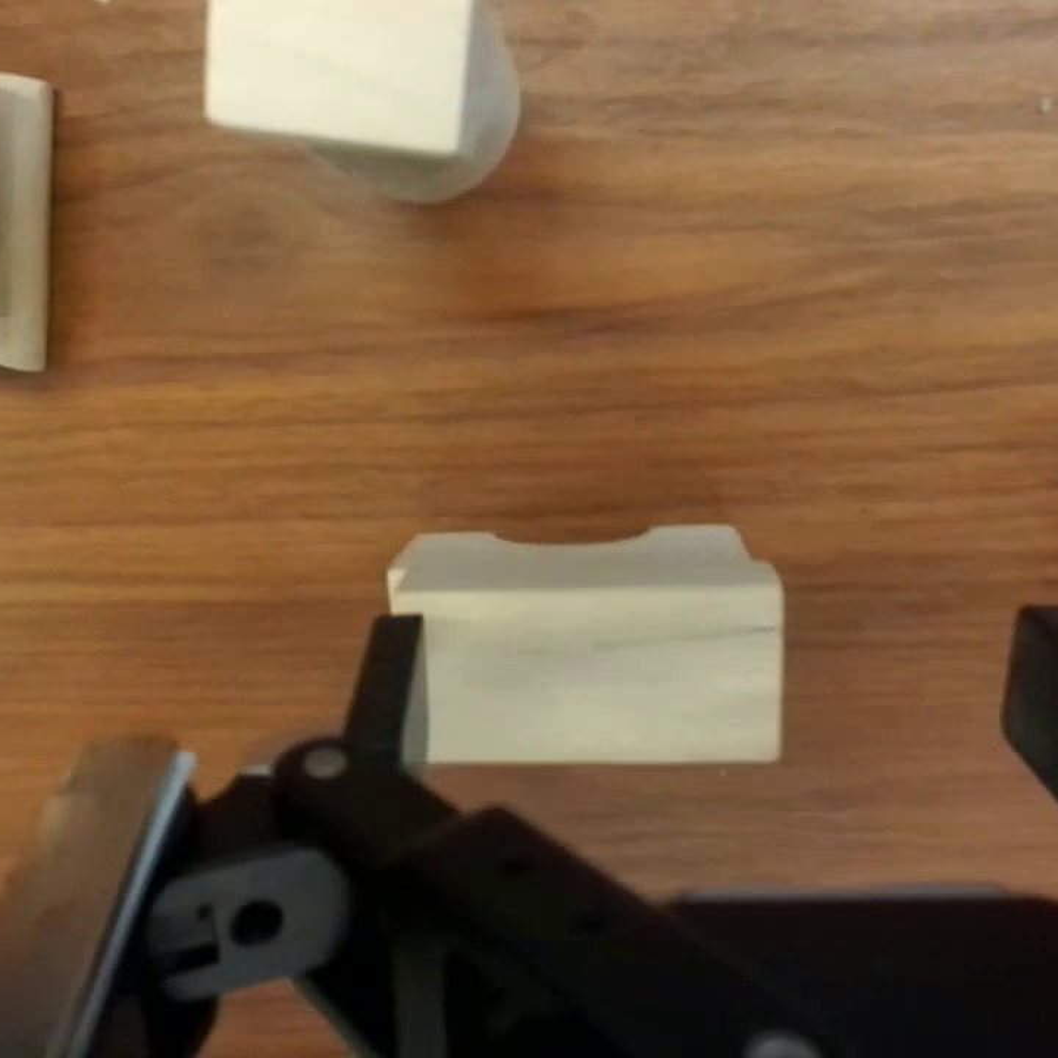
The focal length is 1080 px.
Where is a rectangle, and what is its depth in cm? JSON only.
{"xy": [607, 682], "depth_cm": 17.3}
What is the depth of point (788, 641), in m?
0.210
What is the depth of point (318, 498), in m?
0.213
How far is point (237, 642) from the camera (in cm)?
22.1
